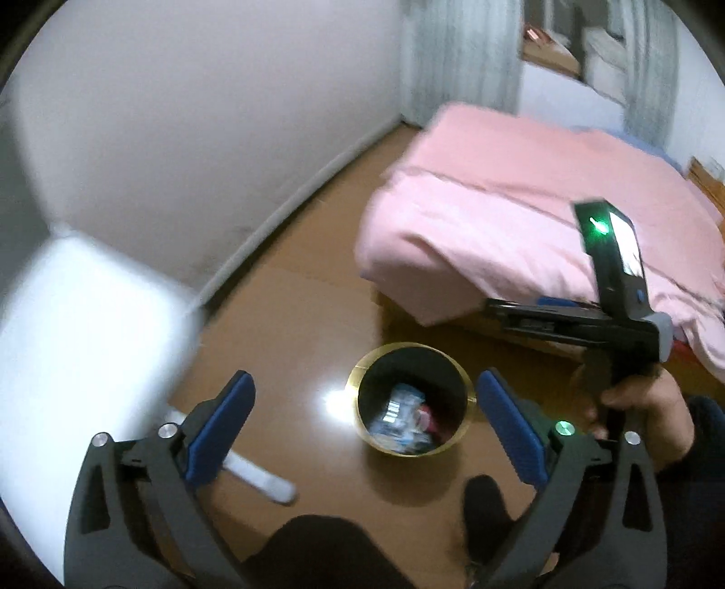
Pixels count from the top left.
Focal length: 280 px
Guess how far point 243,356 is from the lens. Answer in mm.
roughly 810 millimeters
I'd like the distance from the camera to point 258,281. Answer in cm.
roughly 102.6 centimeters
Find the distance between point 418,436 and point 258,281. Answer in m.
roughly 0.789 meters
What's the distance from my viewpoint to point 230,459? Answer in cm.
roughly 57.0 centimeters
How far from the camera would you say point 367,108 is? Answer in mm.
roughly 1585 millimeters
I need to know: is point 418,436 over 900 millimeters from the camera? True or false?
false
